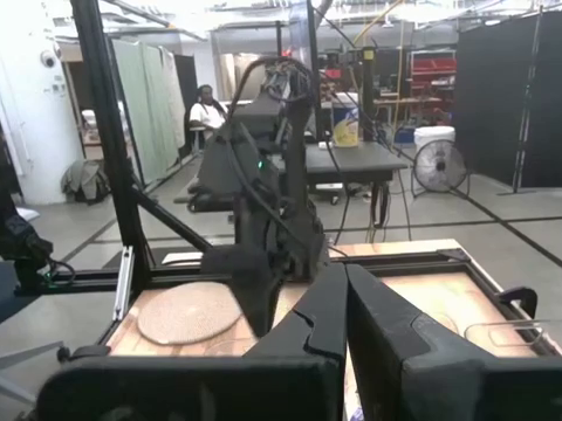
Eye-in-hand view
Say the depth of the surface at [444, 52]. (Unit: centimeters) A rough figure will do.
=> 489 cm.
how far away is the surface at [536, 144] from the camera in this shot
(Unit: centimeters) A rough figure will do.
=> 350 cm.
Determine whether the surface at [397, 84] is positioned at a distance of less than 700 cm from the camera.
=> Yes.
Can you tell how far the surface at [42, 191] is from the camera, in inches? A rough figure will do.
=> 169 in.
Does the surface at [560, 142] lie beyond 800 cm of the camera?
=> No.
